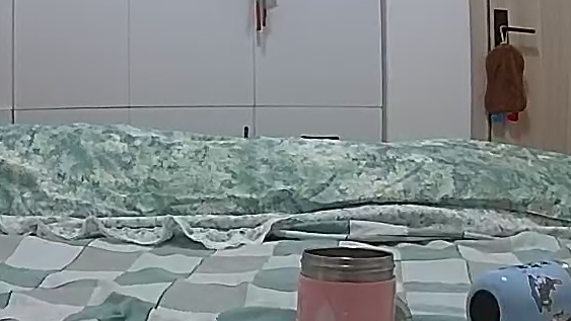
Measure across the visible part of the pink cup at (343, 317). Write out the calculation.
Actual span ≈ 7.8 cm
Edge pixels: (296, 316), (393, 320)
Apparent span = √((393 - 296)² + (320 - 316)²) = 97 px
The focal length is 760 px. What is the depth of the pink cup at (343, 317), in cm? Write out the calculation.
Depth = focal length × actual span / apparent span = 760 × 7.8 / 97 = 61.1 cm
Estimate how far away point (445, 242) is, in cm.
120.0
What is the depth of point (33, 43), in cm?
256.1
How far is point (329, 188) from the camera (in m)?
1.311
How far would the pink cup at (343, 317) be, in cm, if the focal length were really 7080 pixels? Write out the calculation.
Depth = focal length × actual span / apparent span = 7080 × 7.8 / 97 = 569.3 cm
